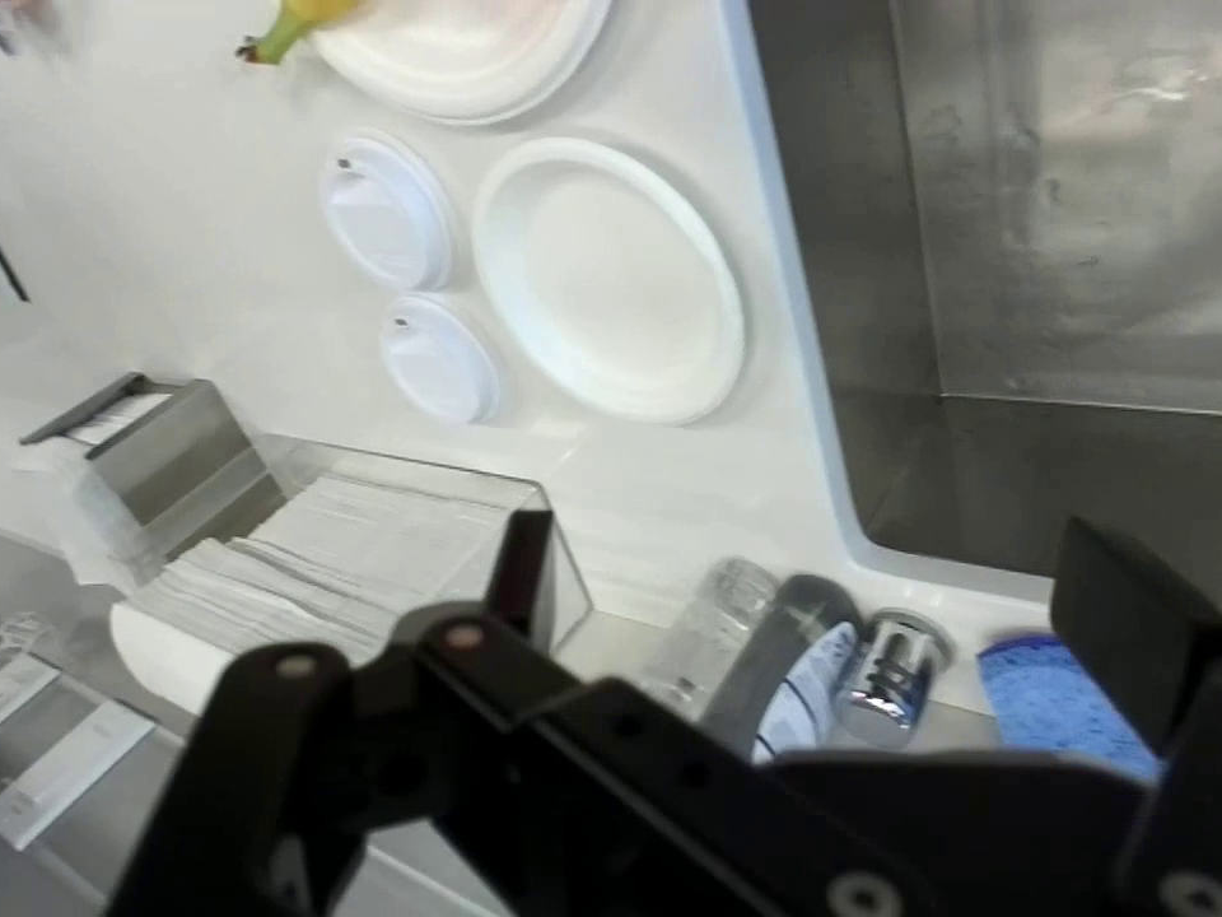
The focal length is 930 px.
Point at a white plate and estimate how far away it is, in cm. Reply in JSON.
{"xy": [607, 278], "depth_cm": 44.9}
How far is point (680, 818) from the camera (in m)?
0.08
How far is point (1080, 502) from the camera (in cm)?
48.9
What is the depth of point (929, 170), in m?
0.51
